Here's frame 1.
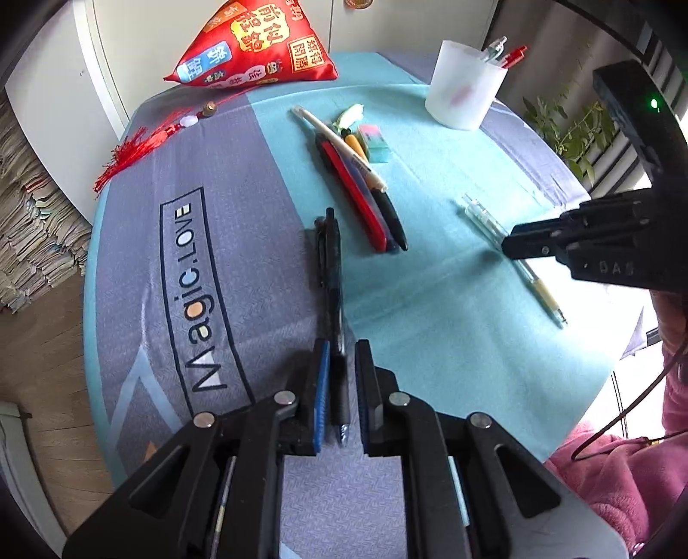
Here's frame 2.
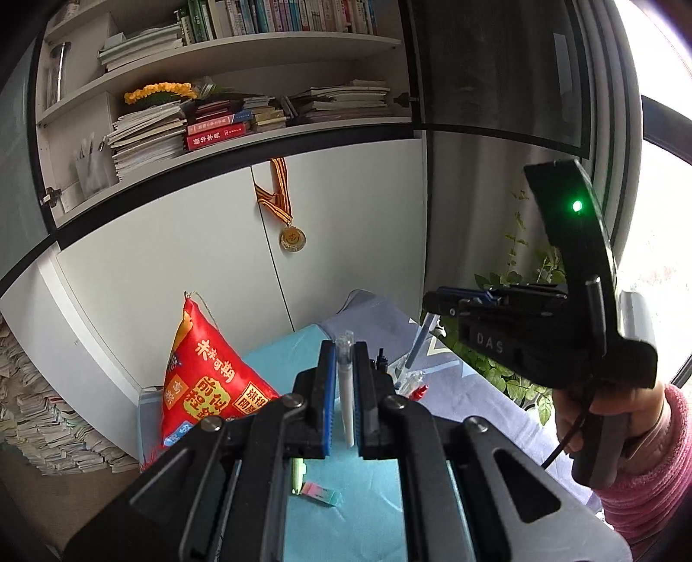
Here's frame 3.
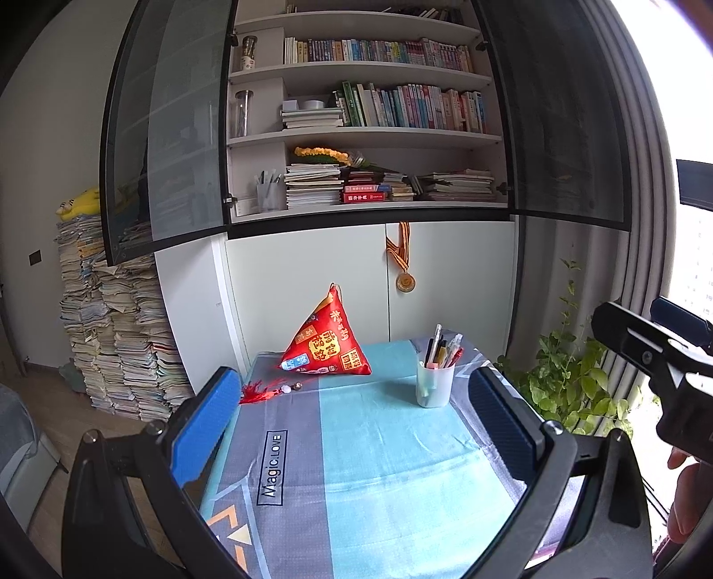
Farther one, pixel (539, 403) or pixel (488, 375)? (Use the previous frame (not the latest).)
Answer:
Pixel (488, 375).
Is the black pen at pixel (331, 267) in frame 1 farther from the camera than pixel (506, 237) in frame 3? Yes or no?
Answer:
No.
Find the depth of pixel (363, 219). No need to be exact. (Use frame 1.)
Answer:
173 millimeters.
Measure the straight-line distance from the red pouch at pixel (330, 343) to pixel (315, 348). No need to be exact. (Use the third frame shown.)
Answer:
34 millimeters.
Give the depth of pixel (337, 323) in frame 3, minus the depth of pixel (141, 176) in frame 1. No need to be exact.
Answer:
403 millimeters.
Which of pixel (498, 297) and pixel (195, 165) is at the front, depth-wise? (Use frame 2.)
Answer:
Pixel (498, 297).
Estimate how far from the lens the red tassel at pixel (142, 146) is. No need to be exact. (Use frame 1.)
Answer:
184 millimeters.
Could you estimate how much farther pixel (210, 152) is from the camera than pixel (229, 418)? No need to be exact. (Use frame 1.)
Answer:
125 millimeters.
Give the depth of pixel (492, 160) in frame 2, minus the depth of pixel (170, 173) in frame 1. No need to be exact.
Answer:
434 millimeters.
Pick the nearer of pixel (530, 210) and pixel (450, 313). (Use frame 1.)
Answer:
Pixel (450, 313).
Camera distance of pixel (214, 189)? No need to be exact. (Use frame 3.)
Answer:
724 millimeters.
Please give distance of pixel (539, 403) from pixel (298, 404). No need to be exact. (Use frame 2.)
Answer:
637 millimeters.
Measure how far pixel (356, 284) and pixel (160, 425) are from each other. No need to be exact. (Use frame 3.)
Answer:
833 millimeters.
